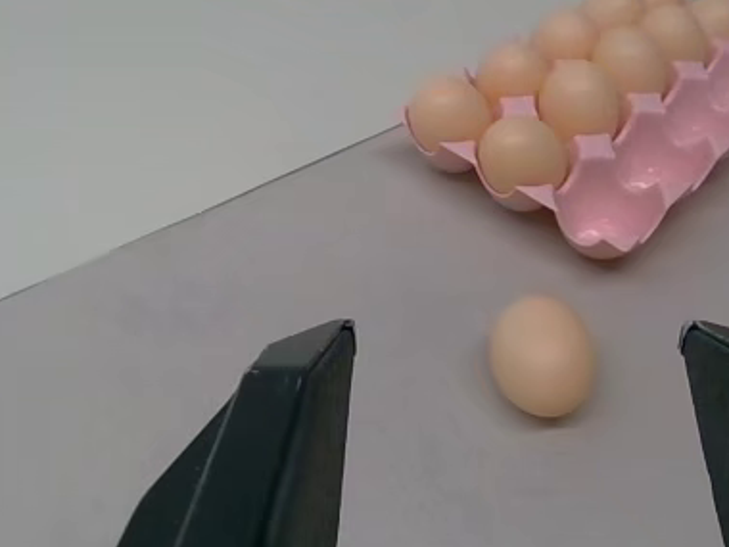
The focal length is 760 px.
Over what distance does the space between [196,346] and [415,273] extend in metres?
0.097

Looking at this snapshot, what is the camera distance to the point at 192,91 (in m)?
0.445

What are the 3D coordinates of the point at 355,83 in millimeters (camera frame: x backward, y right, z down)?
(-444, -4, -109)

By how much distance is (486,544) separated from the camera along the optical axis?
24.1cm

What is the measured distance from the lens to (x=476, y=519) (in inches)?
9.78

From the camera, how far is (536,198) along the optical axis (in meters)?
0.323

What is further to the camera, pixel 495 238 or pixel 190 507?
pixel 495 238

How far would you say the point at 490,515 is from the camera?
0.816ft

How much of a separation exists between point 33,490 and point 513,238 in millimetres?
219

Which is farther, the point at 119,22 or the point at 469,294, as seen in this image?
the point at 119,22

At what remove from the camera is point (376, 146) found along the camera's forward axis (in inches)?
15.85

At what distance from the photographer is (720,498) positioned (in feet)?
0.286

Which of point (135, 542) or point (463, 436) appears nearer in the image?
point (135, 542)

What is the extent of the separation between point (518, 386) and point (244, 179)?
188 mm

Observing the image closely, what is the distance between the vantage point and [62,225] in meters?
0.368

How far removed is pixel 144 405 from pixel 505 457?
13.6 cm

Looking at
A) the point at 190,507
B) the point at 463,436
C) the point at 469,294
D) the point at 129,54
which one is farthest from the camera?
the point at 129,54

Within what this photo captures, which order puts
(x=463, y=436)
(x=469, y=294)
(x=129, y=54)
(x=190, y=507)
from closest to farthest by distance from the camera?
1. (x=190, y=507)
2. (x=463, y=436)
3. (x=469, y=294)
4. (x=129, y=54)

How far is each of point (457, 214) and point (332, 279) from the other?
72 mm

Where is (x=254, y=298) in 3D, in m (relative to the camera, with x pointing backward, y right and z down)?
(-0.328, -0.046, 0.011)

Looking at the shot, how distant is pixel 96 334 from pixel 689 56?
1.063 ft

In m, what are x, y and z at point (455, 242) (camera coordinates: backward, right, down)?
(-0.347, 0.042, -0.014)

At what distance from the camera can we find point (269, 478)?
66mm
